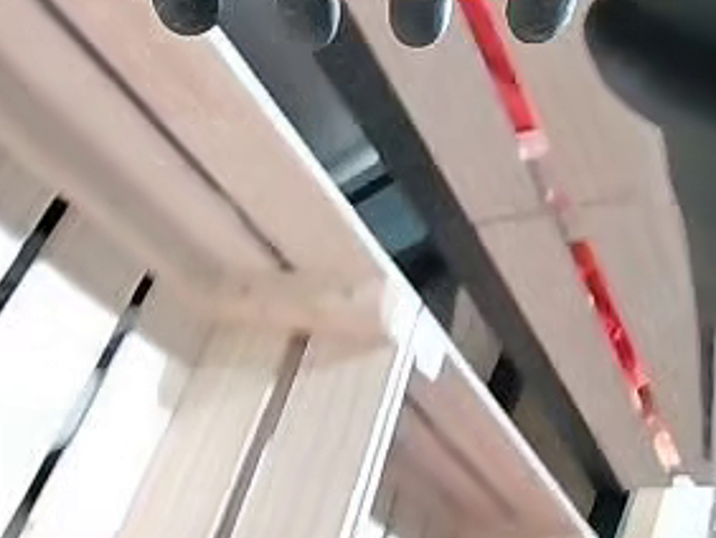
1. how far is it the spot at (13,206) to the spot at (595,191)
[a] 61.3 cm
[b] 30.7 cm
[b] 30.7 cm
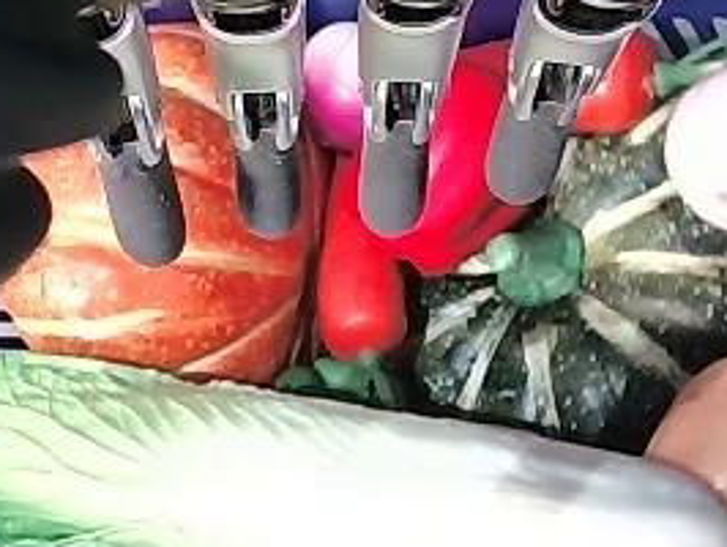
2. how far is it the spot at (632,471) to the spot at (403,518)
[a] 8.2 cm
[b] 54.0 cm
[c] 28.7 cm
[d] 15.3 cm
[a] 8.2 cm
